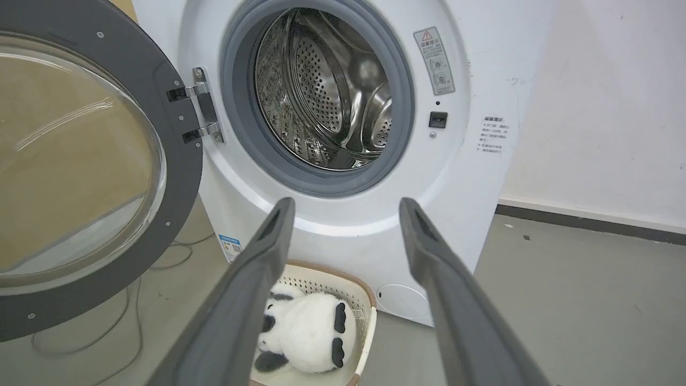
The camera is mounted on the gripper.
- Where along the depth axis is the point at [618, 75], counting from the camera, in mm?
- 604 millimetres
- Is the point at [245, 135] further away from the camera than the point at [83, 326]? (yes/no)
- no
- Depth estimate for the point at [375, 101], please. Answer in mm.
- 745 millimetres
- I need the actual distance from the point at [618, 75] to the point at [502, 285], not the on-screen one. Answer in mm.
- 595 millimetres
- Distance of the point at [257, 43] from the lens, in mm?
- 429 millimetres
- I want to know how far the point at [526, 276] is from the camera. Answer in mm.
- 703 millimetres
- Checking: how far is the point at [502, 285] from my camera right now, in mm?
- 688 millimetres
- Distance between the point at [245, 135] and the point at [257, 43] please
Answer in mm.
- 163 millimetres
